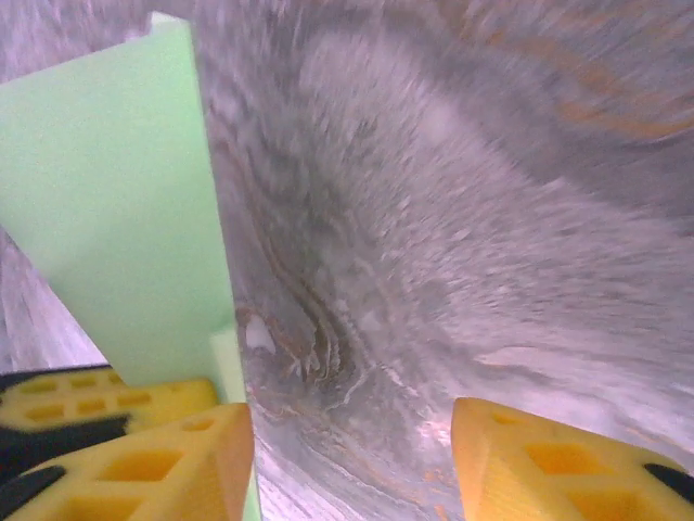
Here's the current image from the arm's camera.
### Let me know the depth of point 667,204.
0.097 m or so.

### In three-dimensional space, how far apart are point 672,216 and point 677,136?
Close to 0.018 m.

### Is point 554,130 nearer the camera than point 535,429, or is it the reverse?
That's point 535,429.

